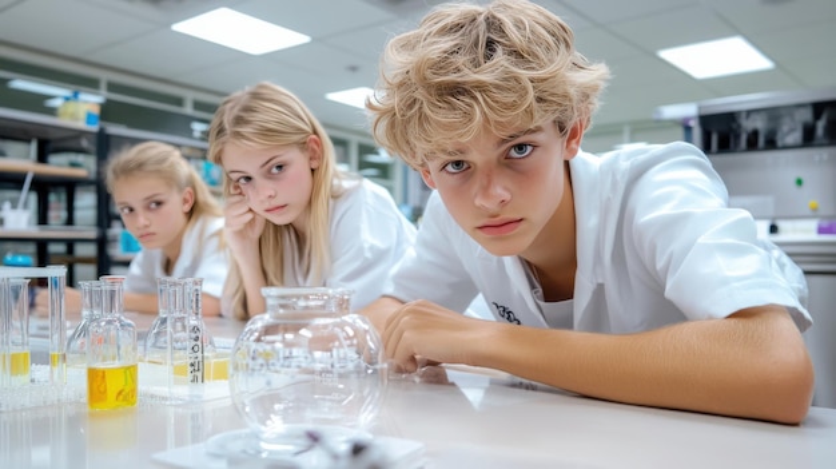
Quick check: width of the test tube at pixel (58, 325), in mm? Number only.
15
To grasp the small glass vial at pixel (111, 353), what opening width is needed, in mm? Number only.
43
Any idea how wide the glass flask at pixel (306, 372) is, in mm? Number only.
119
how long the small glass vial at pixel (111, 353) in real life
I need it in mm. Number only.
112
What is the real-world size of the test tube at pixel (58, 325) at its longest, in mm? Number only.
110
